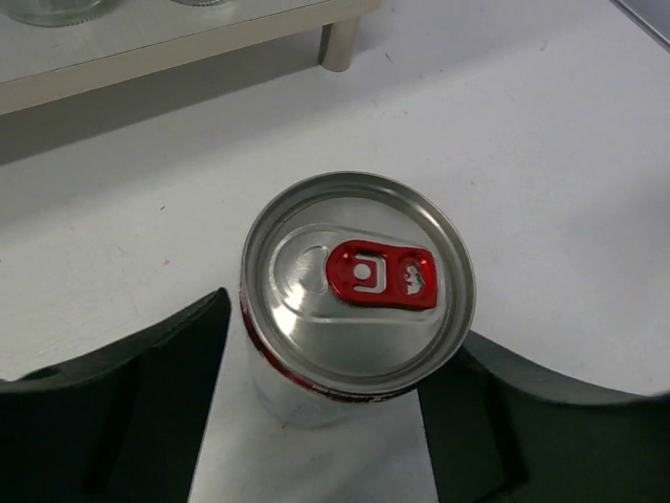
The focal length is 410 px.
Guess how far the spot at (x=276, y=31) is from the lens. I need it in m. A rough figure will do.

0.23 meters

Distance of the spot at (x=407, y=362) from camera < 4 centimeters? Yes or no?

no

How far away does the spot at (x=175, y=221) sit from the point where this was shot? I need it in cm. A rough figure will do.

23 centimeters

